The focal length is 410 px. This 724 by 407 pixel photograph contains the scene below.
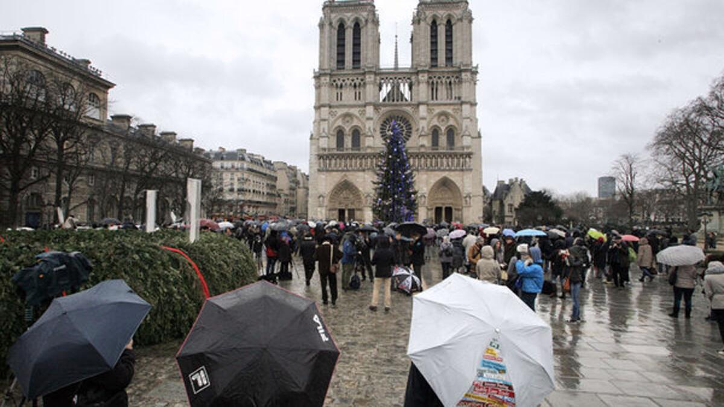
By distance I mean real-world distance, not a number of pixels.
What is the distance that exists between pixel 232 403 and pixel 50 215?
116ft

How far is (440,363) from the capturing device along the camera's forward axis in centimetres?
228

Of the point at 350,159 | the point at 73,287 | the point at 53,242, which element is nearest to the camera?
the point at 73,287

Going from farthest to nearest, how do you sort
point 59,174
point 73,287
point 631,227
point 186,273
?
point 631,227 > point 59,174 > point 186,273 > point 73,287

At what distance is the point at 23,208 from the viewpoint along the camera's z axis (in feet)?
89.9

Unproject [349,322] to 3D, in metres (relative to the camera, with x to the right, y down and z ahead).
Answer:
(-0.23, 2.13, 7.39)

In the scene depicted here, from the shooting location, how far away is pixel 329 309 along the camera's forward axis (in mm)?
8484

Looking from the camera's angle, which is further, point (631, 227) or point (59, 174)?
point (631, 227)

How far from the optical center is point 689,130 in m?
26.9

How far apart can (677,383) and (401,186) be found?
21.9 m

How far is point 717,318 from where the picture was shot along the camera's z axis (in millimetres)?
6133

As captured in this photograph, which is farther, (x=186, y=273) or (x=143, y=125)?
(x=143, y=125)

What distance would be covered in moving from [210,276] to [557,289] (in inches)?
363

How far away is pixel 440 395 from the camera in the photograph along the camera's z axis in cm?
223

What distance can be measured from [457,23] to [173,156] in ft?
118

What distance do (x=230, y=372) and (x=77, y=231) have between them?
11835mm

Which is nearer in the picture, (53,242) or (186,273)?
(186,273)

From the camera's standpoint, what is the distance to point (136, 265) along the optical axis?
575 cm

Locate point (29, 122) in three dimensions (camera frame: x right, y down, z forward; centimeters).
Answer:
(-1445, -351, 1802)

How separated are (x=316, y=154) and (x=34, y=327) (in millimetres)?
48784

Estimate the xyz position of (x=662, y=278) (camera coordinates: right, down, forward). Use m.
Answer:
(10.12, 2.54, 13.97)

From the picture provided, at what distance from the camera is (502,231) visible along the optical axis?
17422mm

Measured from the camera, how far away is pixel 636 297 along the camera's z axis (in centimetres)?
1048
